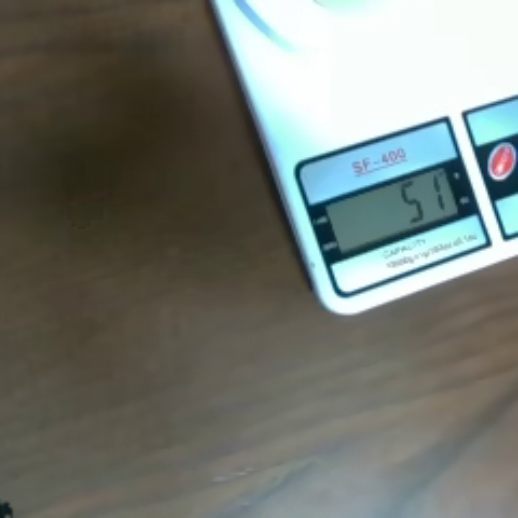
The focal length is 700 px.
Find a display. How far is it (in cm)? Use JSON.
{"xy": [409, 206], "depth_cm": 27.9}
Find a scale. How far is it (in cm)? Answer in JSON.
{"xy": [439, 104], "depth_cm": 28.2}
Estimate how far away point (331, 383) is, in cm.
28.1
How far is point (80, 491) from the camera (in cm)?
26.0
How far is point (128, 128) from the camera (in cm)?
28.4
